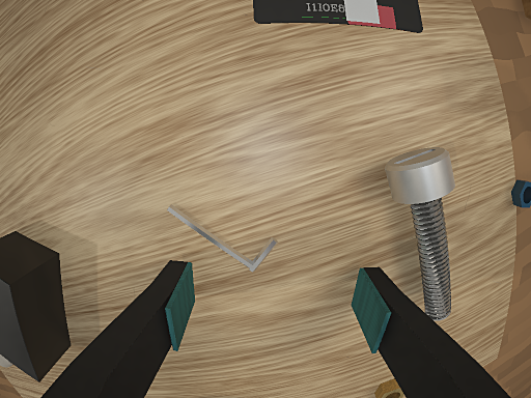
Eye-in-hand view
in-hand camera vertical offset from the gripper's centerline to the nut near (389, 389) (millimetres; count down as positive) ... 88
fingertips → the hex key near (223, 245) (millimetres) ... 34
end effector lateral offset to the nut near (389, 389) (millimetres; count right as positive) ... 81
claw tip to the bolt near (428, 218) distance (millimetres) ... 80
